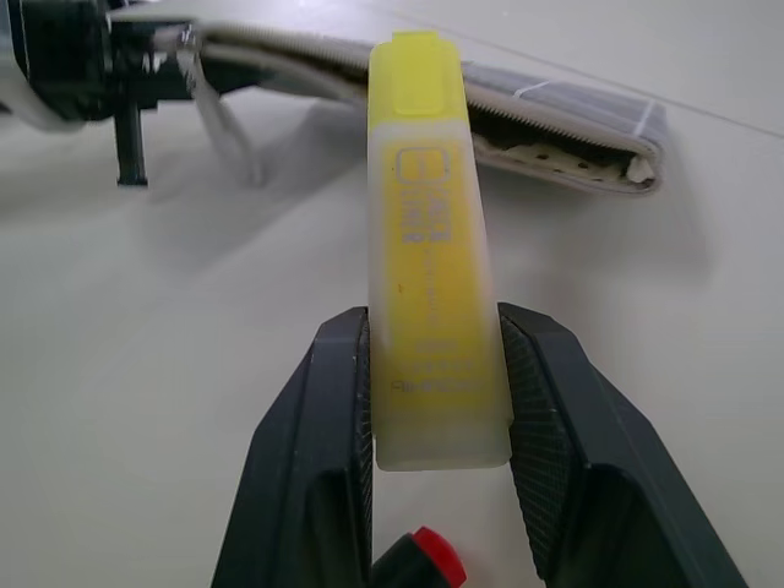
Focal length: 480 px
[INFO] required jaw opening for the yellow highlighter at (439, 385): 2 cm
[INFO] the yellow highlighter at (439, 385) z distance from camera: 8 cm
